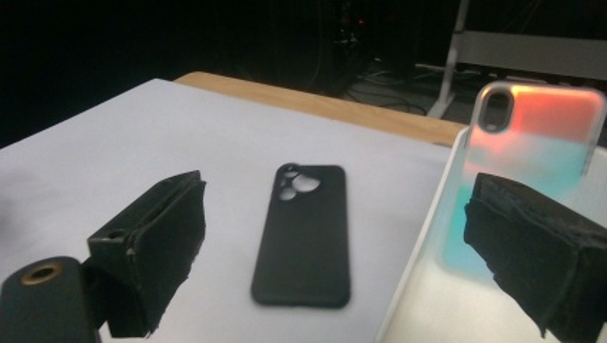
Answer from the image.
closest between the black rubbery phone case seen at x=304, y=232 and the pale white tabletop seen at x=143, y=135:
The black rubbery phone case.
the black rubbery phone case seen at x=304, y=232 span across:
7.4 centimetres.
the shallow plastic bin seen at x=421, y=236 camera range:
16.3 centimetres.
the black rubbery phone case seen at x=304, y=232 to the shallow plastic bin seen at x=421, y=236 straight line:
13.3 centimetres.
